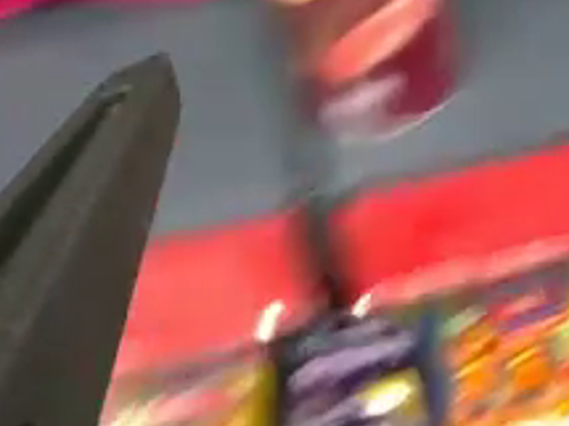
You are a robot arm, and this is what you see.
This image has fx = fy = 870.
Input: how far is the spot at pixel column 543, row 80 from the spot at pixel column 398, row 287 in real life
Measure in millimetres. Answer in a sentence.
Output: The real-world distance between the spot at pixel column 398, row 287 and the spot at pixel column 543, row 80 is approximately 100 mm.
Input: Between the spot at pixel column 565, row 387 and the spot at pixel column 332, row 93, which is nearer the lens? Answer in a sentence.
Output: Of the two, the spot at pixel column 332, row 93 and the spot at pixel column 565, row 387, the one nearest the camera is the spot at pixel column 332, row 93.
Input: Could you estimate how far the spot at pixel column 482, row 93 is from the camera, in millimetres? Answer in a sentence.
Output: The distance from the camera to the spot at pixel column 482, row 93 is 332 mm.
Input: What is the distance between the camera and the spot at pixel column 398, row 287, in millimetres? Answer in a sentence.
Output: The spot at pixel column 398, row 287 is at a depth of 319 mm.
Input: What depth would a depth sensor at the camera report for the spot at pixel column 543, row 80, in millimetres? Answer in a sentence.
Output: From the lens, the spot at pixel column 543, row 80 is about 329 mm away.
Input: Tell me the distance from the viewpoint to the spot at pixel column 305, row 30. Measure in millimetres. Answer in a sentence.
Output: The spot at pixel column 305, row 30 is at a depth of 315 mm.
